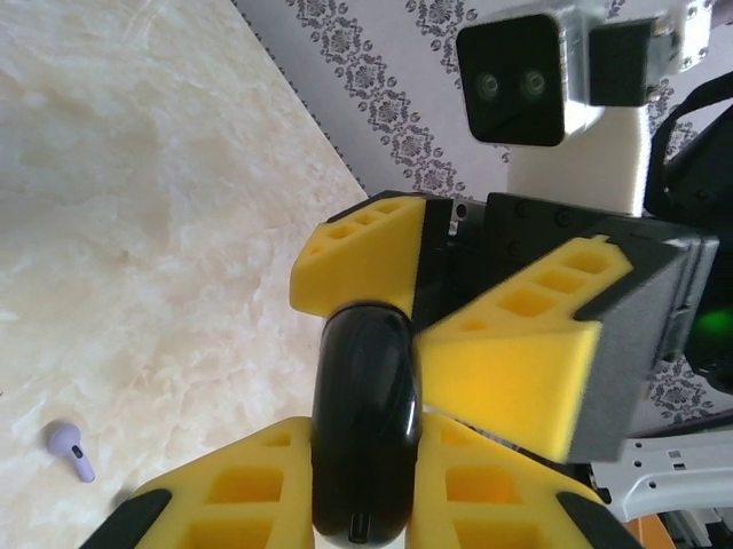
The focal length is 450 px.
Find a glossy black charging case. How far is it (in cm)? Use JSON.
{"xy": [364, 423], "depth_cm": 7.5}
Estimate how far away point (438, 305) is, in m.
0.194
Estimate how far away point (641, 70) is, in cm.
12.9
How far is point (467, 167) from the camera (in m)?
0.647
